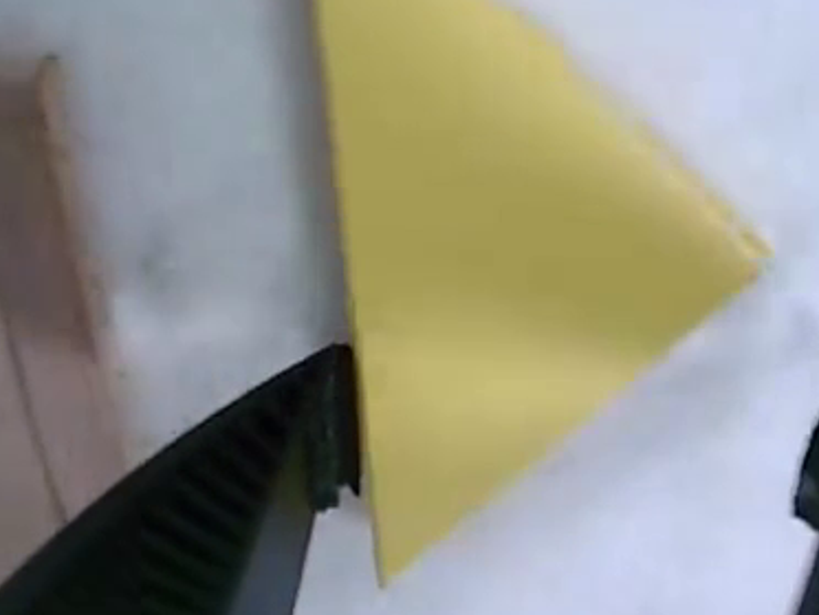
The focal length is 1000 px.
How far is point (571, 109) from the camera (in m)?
0.11
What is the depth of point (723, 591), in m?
0.16
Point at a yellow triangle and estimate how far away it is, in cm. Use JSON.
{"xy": [531, 247], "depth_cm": 11.9}
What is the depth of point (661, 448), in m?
0.15
